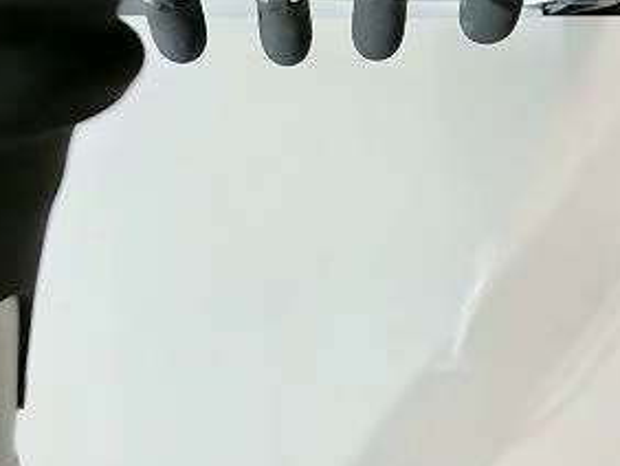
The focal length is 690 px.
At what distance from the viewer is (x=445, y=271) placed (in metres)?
0.53

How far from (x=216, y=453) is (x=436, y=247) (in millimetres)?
223

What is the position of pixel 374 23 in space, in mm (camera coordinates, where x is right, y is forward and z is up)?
(17, 185, 56)

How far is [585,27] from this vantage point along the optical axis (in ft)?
1.97

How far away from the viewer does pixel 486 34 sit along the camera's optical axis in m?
0.18

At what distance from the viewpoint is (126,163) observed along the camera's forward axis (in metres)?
0.36

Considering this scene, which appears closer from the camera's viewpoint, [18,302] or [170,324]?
[18,302]

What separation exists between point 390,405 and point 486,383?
0.11m

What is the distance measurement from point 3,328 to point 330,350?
1.334ft

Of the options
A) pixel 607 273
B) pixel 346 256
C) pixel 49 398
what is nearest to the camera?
pixel 49 398

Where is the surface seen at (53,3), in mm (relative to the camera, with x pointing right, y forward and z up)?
(-21, 55, 18)

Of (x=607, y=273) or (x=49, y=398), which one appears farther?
(x=607, y=273)

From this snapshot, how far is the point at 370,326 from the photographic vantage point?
0.49 m

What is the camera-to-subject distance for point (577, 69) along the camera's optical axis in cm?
60.0

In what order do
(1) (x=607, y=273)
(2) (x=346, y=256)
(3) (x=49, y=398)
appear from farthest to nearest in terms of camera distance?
(1) (x=607, y=273) → (2) (x=346, y=256) → (3) (x=49, y=398)

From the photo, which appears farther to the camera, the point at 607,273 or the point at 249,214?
the point at 607,273

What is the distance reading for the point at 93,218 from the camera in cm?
35.5

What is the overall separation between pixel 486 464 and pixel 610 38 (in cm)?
38.5

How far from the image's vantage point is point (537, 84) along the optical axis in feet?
1.88

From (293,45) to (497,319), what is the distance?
432mm

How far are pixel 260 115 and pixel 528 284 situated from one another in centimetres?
30.1

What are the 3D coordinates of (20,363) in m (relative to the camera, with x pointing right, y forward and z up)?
(-0.033, 0.077, -0.015)

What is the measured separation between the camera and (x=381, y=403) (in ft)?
1.65
